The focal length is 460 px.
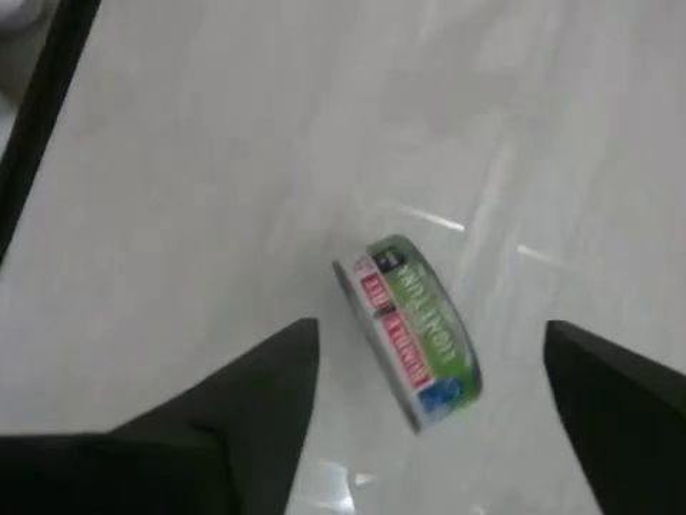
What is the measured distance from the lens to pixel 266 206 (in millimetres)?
255

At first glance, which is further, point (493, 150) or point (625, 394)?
point (493, 150)

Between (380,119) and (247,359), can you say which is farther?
(380,119)

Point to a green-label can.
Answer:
(410, 332)

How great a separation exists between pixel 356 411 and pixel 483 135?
0.563ft

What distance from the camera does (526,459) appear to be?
10.20 inches

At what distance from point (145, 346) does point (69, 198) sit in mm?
86

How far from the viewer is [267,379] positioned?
76 millimetres

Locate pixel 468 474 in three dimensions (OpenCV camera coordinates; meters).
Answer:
(0.072, 0.125, 0.258)

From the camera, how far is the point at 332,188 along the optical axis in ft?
0.839

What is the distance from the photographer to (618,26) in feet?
0.853

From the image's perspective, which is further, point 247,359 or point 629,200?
point 629,200

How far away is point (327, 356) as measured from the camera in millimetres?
256

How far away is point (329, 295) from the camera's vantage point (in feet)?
0.840

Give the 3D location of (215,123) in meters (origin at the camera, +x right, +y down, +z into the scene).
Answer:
(-0.067, -0.071, 0.254)

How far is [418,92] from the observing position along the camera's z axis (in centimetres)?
25.7

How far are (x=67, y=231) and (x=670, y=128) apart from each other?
347mm
